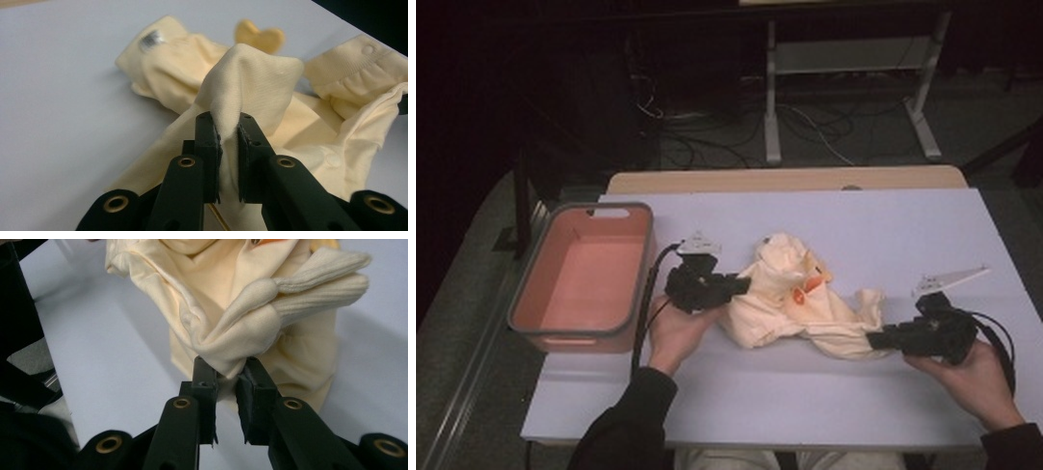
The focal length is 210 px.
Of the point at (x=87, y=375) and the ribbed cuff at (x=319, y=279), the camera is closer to the ribbed cuff at (x=319, y=279).
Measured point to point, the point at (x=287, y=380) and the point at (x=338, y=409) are 39 mm apart.
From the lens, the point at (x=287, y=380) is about 129 mm away.
